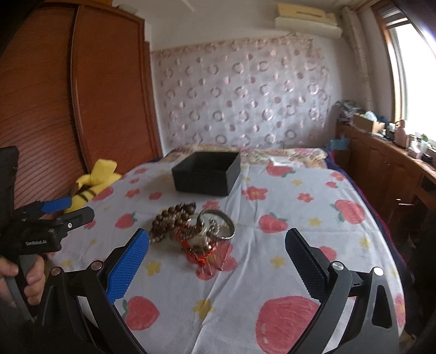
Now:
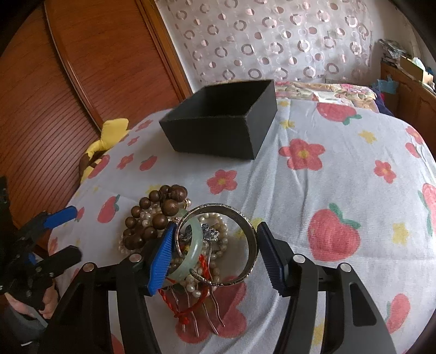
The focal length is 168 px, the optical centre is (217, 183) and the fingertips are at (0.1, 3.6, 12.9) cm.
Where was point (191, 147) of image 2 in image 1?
[189, 188]
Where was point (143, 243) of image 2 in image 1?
[166, 231]
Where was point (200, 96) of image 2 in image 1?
[193, 158]
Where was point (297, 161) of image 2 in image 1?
[251, 196]
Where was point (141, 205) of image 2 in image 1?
[163, 214]
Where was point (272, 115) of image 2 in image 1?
[238, 173]
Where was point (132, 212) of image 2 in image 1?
[157, 218]
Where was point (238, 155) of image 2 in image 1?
[218, 193]
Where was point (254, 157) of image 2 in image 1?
[228, 194]
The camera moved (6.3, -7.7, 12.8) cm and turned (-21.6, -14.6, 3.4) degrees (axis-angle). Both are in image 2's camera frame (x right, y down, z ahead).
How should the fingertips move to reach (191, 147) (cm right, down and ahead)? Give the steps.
In image 1: (189, 188)
Lens distortion: small
Corrected for the turn = (189, 188) rotated by (21.6, 14.6, -3.4) degrees = (231, 123)
Shift in x = 231 - 191 = 40 px
Pixels from centre = 231 - 217 = 14 px
Depth = (focal length * move right - pixels from centre * move ahead) / shift = (168 * 6.3 - 14 * 12.8) / 40 = (1058.4 - 179.2) / 40 = 879.2 / 40 = 22.0 cm
Right of the camera = (x - centre x) * depth / focal length = (191 - 217) * 22.0 / 168 = -3.4 cm
Down from the camera = (y - centre y) * depth / focal length = (147 - 183) * 22.0 / 168 = -4.7 cm
From the fingertips = (right, down, depth) - fingertips = (-3.4, -4.7, 22.0) - (0.1, 3.6, 12.9) = (-3.5, -8.3, 9.1) cm
Is that point where the fingertips would close? no
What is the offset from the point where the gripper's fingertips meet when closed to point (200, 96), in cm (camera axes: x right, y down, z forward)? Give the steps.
In image 1: (193, 158)
Lens distortion: large, but it mostly cancels out here
Corrected for the turn = (193, 158) rotated by (21.6, 14.6, -3.4) degrees = (233, 86)
Shift in x = 233 - 200 = 33 px
Pixels from centre = 233 - 217 = 16 px
Depth = (focal length * move right - pixels from centre * move ahead) / shift = (168 * 6.3 - 16 * 12.8) / 33 = (1058.4 - 204.8) / 33 = 853.6 / 33 = 25.9 cm
Right of the camera ≈ -2.8 cm
Down from the camera ≈ -14.9 cm
From the fingertips = (right, down, depth) - fingertips = (-2.8, -14.9, 25.9) - (0.1, 3.6, 12.9) = (-2.9, -18.5, 13.0) cm
Is that point where the fingertips would close? no
